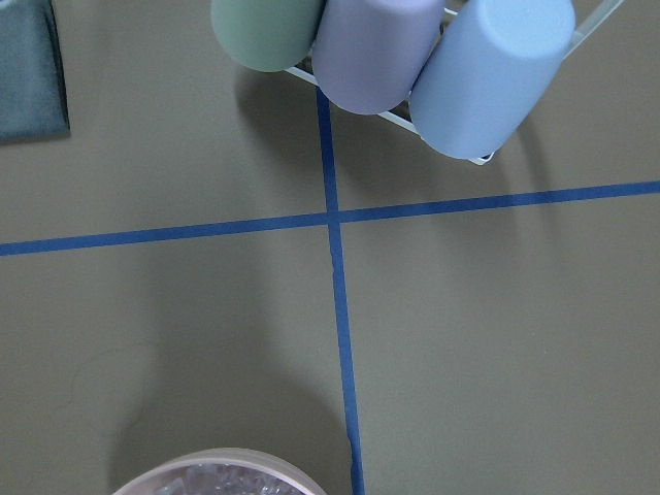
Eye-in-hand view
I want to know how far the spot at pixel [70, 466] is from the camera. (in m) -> 0.392 m
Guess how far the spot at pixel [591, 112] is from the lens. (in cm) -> 40.2 cm
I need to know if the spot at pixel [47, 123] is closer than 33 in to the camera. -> yes
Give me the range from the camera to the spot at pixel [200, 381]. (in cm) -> 39.4 cm
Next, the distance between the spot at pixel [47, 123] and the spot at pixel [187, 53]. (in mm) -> 130 mm
